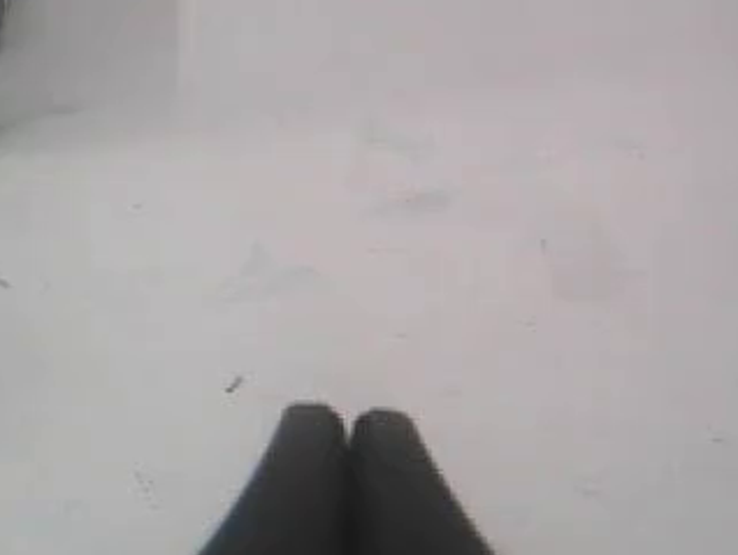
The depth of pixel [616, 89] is 18.5 in.
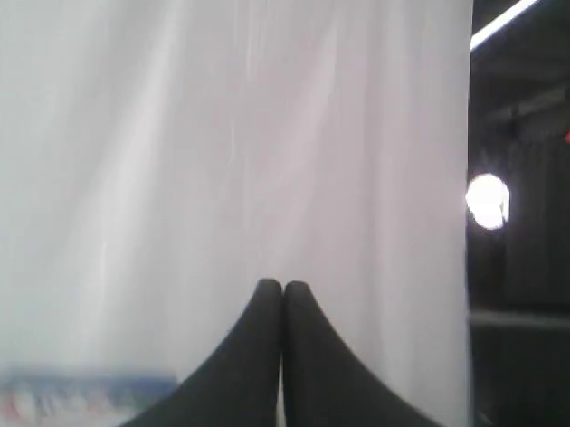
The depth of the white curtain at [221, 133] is 26.2 in.
